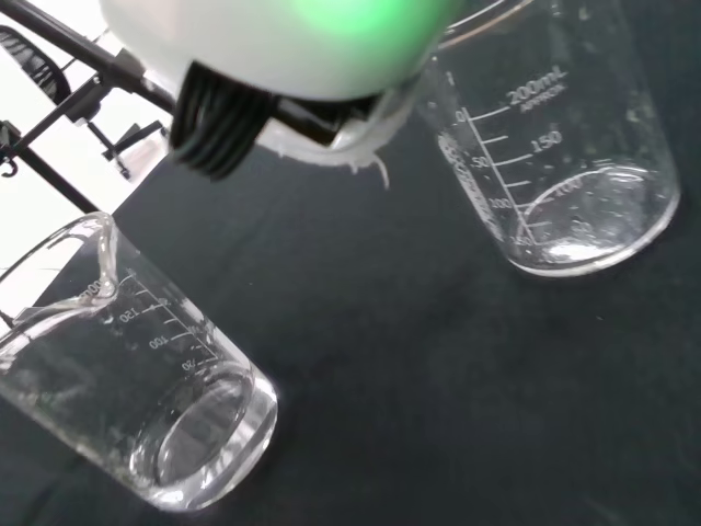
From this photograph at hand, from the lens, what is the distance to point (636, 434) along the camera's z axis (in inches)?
7.05

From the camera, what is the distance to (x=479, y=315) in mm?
245

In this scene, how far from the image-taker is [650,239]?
0.220 meters

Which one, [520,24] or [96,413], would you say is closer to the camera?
[520,24]

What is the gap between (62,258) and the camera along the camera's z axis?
252 millimetres

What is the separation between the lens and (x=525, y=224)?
220 mm

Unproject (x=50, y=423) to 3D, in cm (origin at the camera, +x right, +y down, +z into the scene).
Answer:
(-10.0, 5.3, 22.2)

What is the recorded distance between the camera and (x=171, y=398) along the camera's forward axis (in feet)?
0.777

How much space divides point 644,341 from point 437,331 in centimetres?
7.5

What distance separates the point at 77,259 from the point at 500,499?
0.561 feet

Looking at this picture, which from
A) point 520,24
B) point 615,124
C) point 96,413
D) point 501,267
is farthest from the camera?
point 501,267

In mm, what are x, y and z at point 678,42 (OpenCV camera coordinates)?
(145, -100, 302)

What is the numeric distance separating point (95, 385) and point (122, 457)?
0.108ft

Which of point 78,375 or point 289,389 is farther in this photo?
point 289,389

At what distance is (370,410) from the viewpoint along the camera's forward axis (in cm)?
24.0

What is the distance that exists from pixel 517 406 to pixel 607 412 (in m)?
0.027

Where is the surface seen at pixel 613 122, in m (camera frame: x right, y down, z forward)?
(0.075, -0.041, 0.196)

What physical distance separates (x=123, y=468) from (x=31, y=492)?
119 mm

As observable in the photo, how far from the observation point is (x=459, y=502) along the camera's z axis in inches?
7.60

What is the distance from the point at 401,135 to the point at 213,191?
0.568ft

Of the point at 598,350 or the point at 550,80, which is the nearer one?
the point at 550,80

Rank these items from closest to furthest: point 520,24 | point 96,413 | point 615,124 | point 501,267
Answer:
point 520,24
point 615,124
point 96,413
point 501,267

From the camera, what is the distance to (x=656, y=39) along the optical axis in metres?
0.314
